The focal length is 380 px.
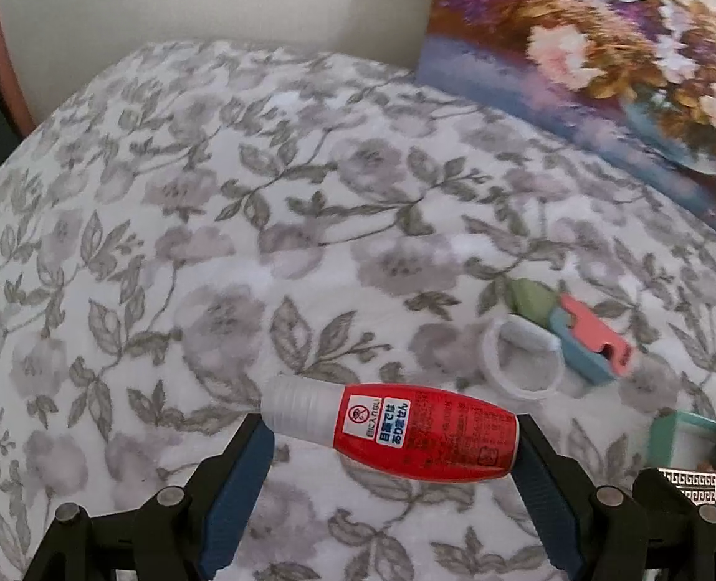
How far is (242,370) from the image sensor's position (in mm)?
227

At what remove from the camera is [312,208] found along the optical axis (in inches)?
11.57

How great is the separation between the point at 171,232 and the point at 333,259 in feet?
0.45

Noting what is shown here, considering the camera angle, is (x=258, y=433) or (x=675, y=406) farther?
(x=675, y=406)

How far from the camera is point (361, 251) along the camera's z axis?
27.0 centimetres

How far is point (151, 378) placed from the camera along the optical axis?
0.22 m

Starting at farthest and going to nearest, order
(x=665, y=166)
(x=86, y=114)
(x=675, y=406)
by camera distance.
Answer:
(x=86, y=114) > (x=665, y=166) > (x=675, y=406)

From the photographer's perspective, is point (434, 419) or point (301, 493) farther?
point (301, 493)

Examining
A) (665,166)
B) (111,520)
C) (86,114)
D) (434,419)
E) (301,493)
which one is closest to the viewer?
(111,520)

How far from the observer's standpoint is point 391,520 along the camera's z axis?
0.18 m

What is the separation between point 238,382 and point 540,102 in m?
0.41

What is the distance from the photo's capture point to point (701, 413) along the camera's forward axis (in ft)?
0.70

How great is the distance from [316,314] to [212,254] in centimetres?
9.4

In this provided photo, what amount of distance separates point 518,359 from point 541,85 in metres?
0.31

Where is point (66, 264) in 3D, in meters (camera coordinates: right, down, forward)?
(-0.256, -0.028, 0.264)

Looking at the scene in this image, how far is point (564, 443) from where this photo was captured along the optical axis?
0.21 metres

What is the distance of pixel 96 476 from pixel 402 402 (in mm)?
222

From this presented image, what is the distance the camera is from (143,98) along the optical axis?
39.2 centimetres

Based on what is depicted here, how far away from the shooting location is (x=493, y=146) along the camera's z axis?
1.139 ft

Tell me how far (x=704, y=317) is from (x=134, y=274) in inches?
20.09

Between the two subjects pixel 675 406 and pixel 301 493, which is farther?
pixel 675 406

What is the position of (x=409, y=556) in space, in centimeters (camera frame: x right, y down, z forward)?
(2.7, 14.8, 17.4)

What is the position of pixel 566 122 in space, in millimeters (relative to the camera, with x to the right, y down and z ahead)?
(229, -195, 356)
